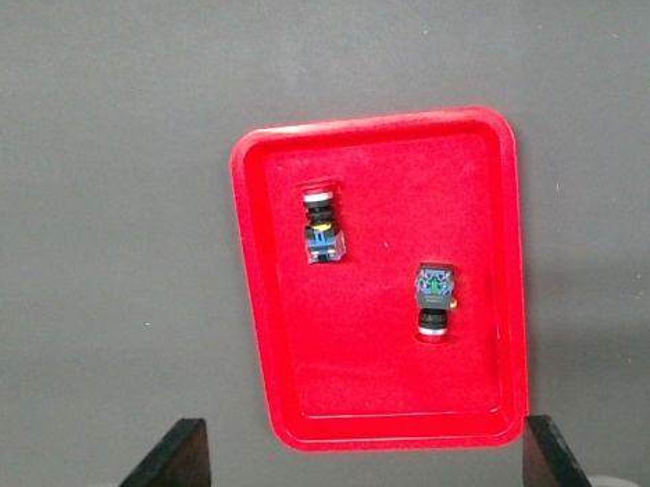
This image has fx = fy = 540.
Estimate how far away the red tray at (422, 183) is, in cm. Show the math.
True span ~ 33.1 cm
Edges: (370, 119), (399, 448)
Span in the image = sqrt((399 - 370)**2 + (448 - 119)**2) = 330 px
Depth = focal length * true span / span in the image = 540 * 33.1 / 330 = 54.2 cm
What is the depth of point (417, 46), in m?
0.492
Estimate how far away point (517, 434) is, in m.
0.541
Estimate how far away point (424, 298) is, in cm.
51.1
